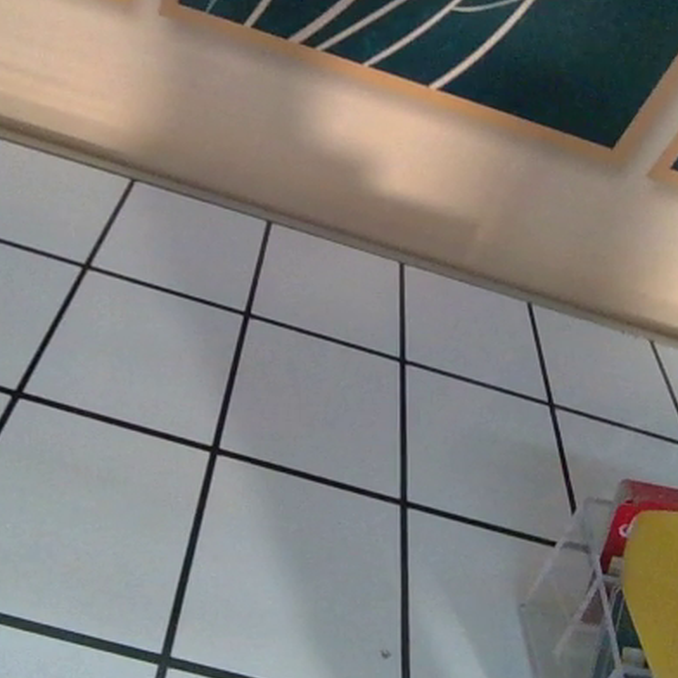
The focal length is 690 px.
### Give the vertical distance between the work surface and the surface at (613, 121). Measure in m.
0.130 m

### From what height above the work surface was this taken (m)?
0.284 m

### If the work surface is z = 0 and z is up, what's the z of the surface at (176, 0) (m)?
0.115 m

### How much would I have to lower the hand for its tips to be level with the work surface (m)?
0.198 m

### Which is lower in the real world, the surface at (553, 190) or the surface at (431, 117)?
the surface at (553, 190)

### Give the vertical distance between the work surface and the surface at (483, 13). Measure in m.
0.166 m

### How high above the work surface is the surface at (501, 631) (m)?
0.000 m

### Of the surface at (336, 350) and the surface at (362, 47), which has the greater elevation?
the surface at (362, 47)

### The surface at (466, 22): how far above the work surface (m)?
0.158 m

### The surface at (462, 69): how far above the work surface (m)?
0.130 m

